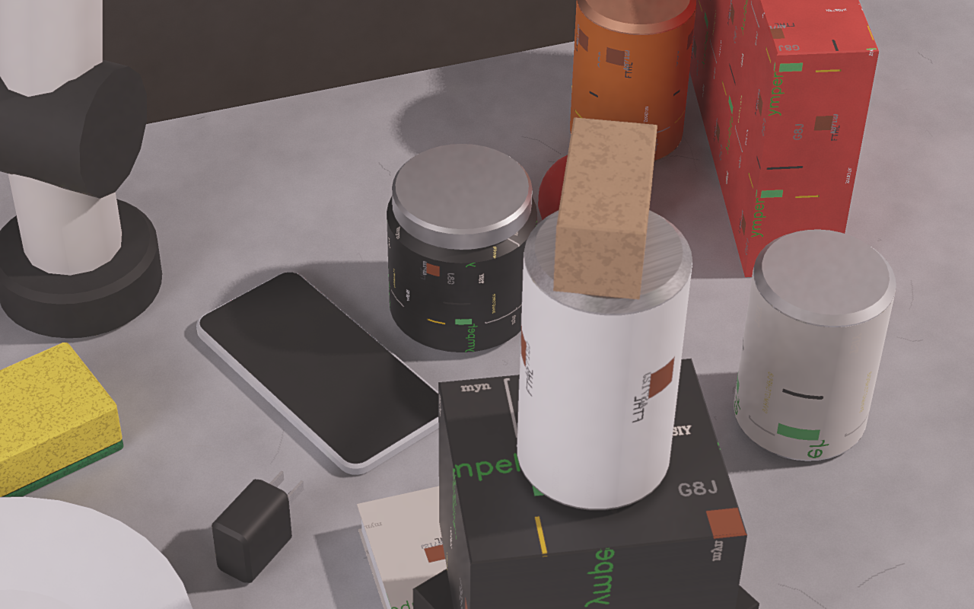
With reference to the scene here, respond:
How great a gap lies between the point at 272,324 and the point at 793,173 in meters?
0.313

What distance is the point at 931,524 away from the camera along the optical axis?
39.69 inches

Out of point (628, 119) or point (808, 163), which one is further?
point (628, 119)

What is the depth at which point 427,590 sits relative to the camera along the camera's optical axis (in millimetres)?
897

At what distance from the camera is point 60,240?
1072 mm

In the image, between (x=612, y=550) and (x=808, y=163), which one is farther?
(x=808, y=163)

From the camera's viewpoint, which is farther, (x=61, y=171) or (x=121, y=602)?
(x=61, y=171)

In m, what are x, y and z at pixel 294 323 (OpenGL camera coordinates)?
(-0.112, -0.011, -1.102)

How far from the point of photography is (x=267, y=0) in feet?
5.214

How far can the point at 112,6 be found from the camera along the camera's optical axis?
154.3cm

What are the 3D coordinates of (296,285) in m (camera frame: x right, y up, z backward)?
(-0.113, 0.011, -1.126)

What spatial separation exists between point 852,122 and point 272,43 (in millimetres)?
683

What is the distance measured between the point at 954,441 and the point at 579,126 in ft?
1.338

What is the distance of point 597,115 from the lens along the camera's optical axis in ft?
3.937

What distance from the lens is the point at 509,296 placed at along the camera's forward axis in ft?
3.520

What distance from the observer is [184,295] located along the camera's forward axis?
1130mm

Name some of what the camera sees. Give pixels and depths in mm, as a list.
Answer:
- jar (459, 247): 1039 mm

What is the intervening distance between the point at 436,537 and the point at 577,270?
0.294 m
